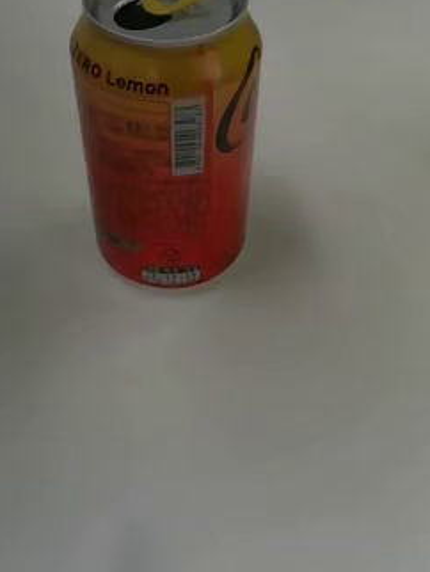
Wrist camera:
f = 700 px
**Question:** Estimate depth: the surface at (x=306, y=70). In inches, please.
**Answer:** It's 15.8 inches away.

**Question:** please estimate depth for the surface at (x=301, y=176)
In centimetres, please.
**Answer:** It's about 34.5 centimetres away.

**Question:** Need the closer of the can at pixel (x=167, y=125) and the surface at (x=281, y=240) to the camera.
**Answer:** That's the can at pixel (x=167, y=125).

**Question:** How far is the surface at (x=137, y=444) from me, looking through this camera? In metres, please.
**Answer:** 0.256 metres or so.

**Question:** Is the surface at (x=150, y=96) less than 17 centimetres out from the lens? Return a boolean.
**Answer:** False

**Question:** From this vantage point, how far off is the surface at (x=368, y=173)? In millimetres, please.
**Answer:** Close to 348 millimetres.

